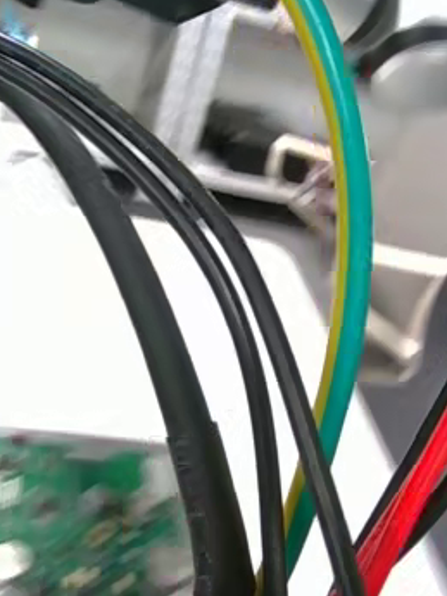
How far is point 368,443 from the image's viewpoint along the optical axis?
665 mm

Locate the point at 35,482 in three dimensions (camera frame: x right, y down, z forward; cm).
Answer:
(-9.5, 9.3, 33.5)

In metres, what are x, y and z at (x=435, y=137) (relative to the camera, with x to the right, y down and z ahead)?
(0.470, -0.356, 1.533)

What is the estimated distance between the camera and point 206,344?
26.51 inches

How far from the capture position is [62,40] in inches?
102.24

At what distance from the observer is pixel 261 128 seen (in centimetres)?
289.2

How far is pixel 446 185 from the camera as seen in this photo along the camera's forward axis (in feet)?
4.756

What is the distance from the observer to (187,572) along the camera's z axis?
311mm

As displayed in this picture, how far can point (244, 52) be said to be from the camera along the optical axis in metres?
2.795

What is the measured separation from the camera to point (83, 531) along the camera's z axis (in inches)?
12.49

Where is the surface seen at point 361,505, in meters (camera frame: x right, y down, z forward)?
(0.119, 0.180, 0.582)

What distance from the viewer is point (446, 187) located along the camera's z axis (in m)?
1.447
